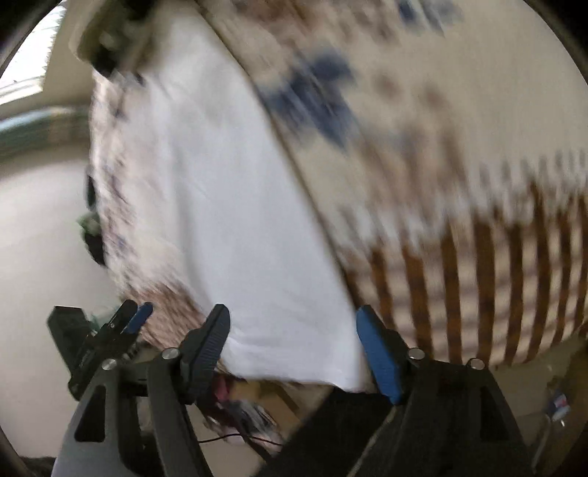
| the spot at pixel 473,262-the spot at pixel 266,305 closer to camera | the spot at pixel 473,262 |
| sensor-to-spot at pixel 321,159 distance | 0.163 m |
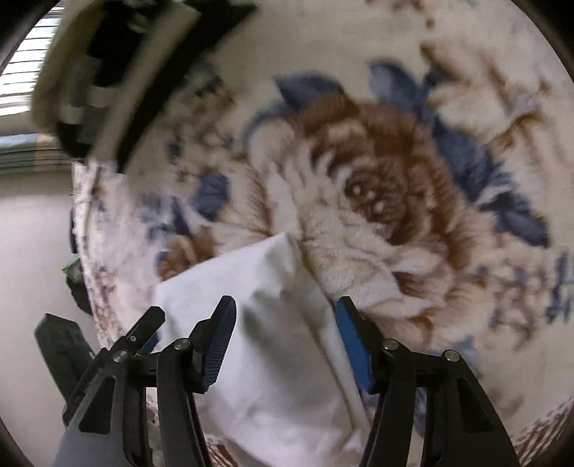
| the spot at pixel 423,341-the spot at pixel 159,252 closer to camera | the spot at pixel 423,341 |
| sensor-to-spot at pixel 373,184 distance | 0.133 m |
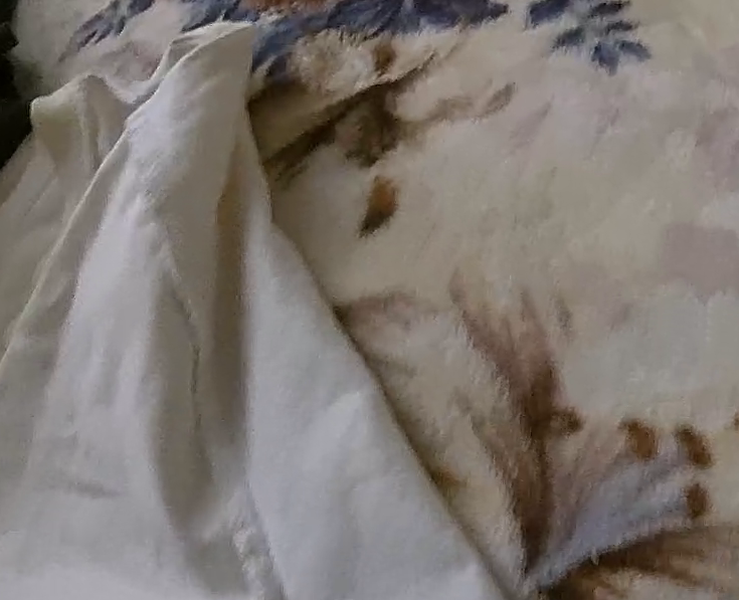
| the spot at pixel 350,60-the spot at pixel 458,343 closer to camera | the spot at pixel 458,343 |
| sensor-to-spot at pixel 380,345 distance | 0.251 m |
